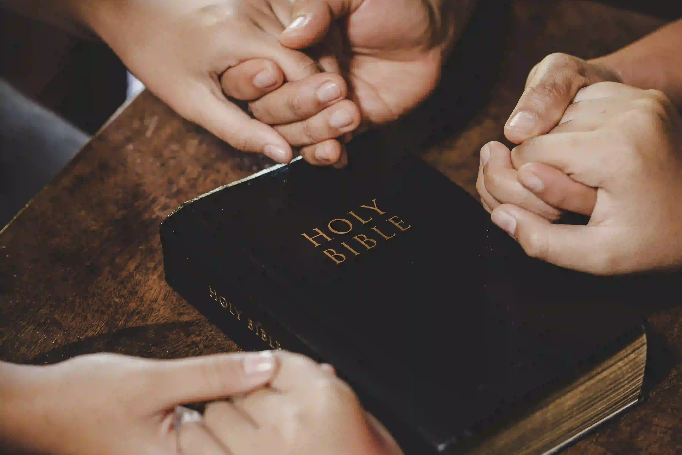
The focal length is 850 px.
Input: Need depth of the book cover from the camera.
Output: 0.382 m.
Input: Tell me how long the book cover is, end to end.
Output: 0.225 m.
